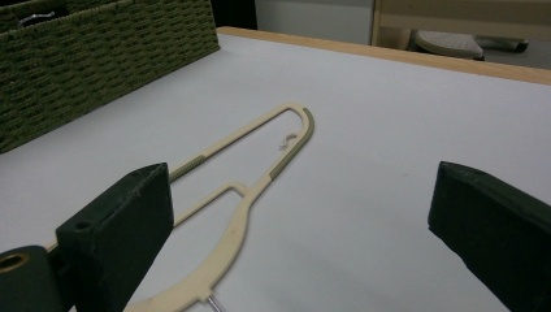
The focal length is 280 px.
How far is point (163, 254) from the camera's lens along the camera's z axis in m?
0.209

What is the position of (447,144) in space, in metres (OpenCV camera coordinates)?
(0.162, -0.010, 0.263)

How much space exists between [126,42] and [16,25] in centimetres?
25.9

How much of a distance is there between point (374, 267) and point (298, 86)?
0.268 m

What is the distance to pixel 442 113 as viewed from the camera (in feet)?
0.987

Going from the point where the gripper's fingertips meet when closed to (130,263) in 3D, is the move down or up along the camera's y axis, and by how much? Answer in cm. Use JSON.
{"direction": "down", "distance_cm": 2.1}

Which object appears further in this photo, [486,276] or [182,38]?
[182,38]

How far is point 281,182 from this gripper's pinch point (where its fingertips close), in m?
0.140

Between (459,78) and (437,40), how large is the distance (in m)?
1.567

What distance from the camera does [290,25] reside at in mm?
1681

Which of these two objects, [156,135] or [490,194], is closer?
[490,194]

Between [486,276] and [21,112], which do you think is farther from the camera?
[21,112]

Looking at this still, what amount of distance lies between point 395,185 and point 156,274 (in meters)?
0.196

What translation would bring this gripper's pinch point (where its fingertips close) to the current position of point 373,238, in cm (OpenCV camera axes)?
(6.1, 5.2, 8.6)

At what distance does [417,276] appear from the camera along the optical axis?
0.175m

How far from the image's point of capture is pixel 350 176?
248 millimetres

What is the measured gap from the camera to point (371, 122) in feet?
0.999

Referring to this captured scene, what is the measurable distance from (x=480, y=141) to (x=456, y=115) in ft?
0.150

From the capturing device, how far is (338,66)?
42.0cm

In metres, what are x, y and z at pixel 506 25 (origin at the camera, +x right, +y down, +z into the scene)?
(0.914, -0.516, 1.109)

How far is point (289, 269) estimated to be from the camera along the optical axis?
0.189 metres

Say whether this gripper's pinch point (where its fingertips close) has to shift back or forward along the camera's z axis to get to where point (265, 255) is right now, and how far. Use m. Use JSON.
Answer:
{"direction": "forward", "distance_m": 0.087}

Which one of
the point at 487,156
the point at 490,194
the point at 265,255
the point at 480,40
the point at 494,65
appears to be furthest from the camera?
the point at 480,40

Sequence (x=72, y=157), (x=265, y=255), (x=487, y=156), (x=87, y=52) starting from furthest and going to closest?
(x=87, y=52) → (x=72, y=157) → (x=487, y=156) → (x=265, y=255)

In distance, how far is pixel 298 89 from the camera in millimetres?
383

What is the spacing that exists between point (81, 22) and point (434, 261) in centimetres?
46.0

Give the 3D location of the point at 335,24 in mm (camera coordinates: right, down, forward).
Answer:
(326, -704, 1504)
